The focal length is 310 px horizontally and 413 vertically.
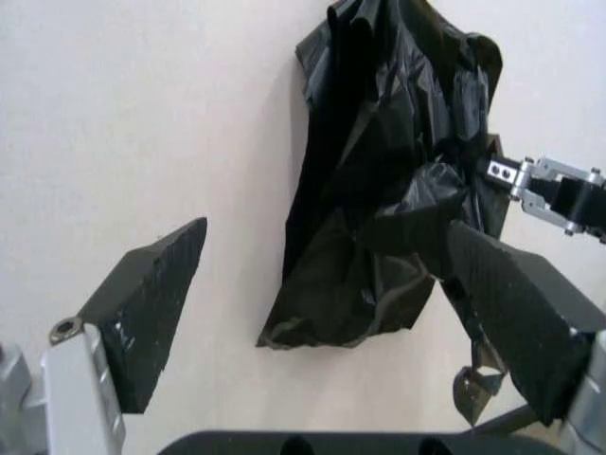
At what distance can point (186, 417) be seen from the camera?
0.470m

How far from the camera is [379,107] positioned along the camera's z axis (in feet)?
1.116

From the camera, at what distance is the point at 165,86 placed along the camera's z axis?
352 millimetres

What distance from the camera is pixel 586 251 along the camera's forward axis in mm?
753

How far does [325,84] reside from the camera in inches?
14.21

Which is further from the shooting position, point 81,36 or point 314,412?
point 314,412

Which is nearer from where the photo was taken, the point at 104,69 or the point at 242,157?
the point at 104,69

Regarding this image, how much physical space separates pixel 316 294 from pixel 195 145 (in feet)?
0.732

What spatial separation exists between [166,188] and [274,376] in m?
0.285

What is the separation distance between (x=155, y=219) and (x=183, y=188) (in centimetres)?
4.5

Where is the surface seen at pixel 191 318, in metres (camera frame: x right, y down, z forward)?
(-0.157, 0.093, 0.434)

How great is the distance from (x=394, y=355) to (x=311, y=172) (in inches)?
14.39

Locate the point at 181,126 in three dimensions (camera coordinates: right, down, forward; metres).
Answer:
(-0.147, -0.093, 0.368)

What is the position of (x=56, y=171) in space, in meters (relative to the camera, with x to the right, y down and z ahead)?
(-0.273, -0.049, 0.335)

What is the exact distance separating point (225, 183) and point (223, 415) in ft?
0.939

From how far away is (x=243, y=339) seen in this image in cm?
47.3

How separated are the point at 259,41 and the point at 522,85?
47.0 cm

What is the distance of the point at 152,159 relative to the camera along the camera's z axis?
366 millimetres

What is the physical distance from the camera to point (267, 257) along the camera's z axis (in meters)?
0.453

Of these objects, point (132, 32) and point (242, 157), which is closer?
point (132, 32)

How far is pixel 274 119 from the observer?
40.6cm
